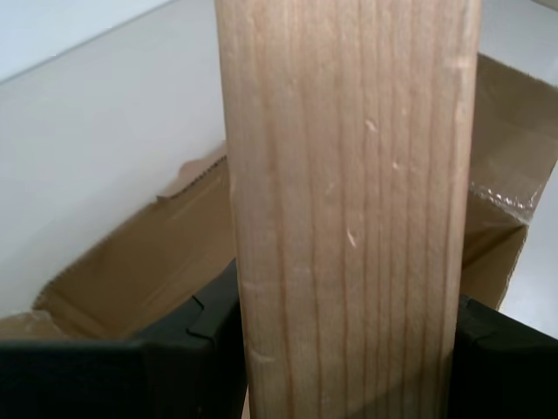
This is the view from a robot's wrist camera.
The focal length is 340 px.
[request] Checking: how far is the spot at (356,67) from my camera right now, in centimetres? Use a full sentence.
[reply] In this image, the depth of the spot at (356,67) is roughly 5.1 cm.
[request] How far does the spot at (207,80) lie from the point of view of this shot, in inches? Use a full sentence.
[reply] From where the picture was taken, the spot at (207,80) is about 17.1 in away.
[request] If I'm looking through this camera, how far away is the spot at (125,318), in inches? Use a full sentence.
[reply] Looking through the camera, the spot at (125,318) is about 10.4 in away.
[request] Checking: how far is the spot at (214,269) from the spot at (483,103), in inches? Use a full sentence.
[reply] The straight-line distance between the spot at (214,269) and the spot at (483,103) is 9.4 in.
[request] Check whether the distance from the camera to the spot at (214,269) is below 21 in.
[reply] yep
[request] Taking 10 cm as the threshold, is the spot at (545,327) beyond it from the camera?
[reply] yep
